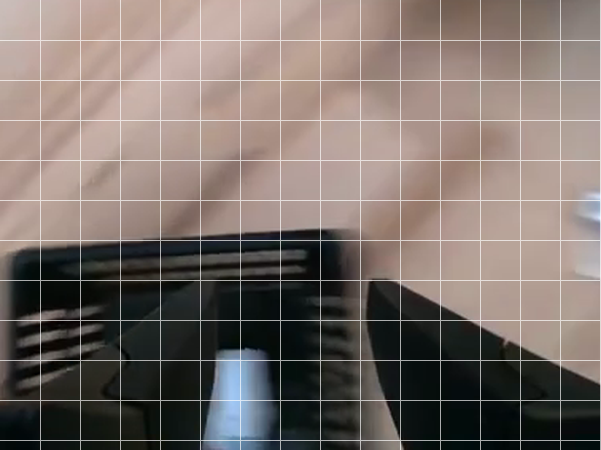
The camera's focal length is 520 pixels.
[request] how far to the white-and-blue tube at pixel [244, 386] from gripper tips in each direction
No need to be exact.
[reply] left by 1 centimeter, down by 6 centimeters, forward by 5 centimeters
